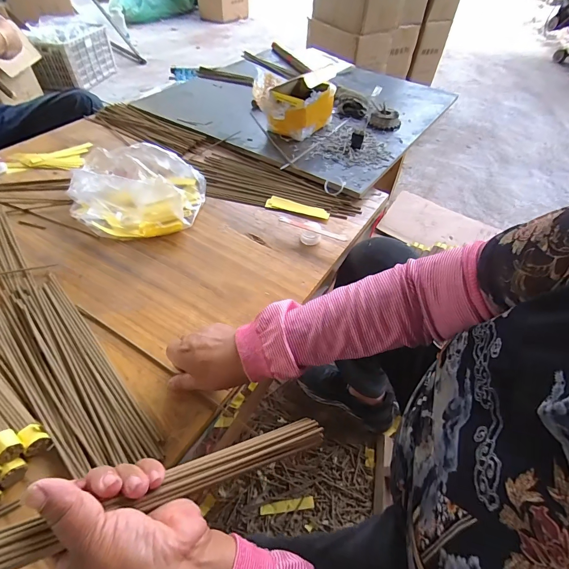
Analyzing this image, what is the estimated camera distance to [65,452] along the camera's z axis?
13.41 inches

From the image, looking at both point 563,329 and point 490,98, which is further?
point 490,98

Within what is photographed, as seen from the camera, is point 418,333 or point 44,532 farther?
point 418,333

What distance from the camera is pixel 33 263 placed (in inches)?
20.64

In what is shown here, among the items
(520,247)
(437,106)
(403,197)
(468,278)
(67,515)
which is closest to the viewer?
(67,515)

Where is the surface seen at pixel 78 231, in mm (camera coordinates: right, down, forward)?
(-352, -91, 574)

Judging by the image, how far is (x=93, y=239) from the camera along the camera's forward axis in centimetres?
56.3

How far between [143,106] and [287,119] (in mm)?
409

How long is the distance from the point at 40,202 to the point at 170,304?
14.32 inches

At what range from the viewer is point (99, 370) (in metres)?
0.411

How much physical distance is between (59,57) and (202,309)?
2129 mm

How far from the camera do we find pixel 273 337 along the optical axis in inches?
13.17

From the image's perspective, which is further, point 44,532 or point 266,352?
point 266,352

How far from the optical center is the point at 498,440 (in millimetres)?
220

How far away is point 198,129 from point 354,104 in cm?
40.6

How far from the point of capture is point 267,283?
20.40 inches

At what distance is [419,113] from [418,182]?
0.602 m

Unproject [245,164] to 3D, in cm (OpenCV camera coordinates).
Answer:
(-8.5, -26.1, 73.0)

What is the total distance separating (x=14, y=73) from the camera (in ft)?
4.446

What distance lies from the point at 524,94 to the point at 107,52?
2.712 metres

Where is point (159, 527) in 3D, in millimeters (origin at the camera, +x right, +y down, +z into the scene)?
(-78, 152, 211)

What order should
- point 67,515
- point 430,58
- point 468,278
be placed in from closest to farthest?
point 67,515
point 468,278
point 430,58

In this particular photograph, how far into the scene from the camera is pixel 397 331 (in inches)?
13.18
